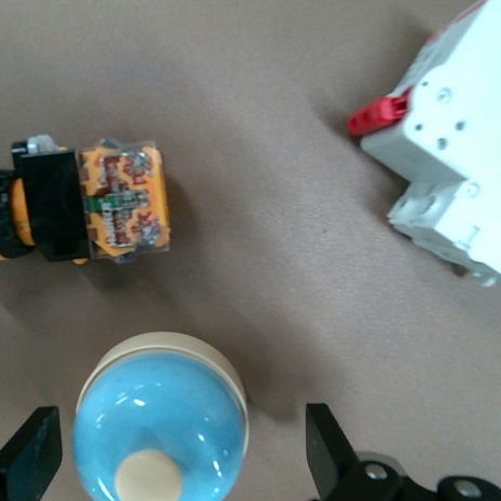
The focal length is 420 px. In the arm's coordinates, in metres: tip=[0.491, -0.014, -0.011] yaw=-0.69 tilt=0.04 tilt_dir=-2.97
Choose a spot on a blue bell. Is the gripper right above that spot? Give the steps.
Blue bell: pixel (159, 430)
Spot straight below the gripper: (182, 412)
Offset right in the image: about -0.003 m
Offset up in the image: about 0.016 m, after correcting for the viewing angle (in raw pixels, the point is below the landing spot)
Image right, in the arm's axes = (cos(yaw), sin(yaw)) = (cos(-0.69), sin(-0.69)) = (0.771, -0.637)
Image up, in the arm's axes = (-sin(yaw), cos(yaw)) = (0.637, 0.771)
Move = offset right * image right + offset up * image up = -0.003 * (0.771, -0.637) + 0.016 * (0.637, 0.771) = (0.008, 0.014) m
Goal = tip + move = (0.491, -0.014) + (0.008, 0.014) = (0.499, 0.000) m
Length of the move = sqrt(0.008^2 + 0.014^2) = 0.016 m
Lined up (within 0.02 m)? 0.016 < 0.02, so yes
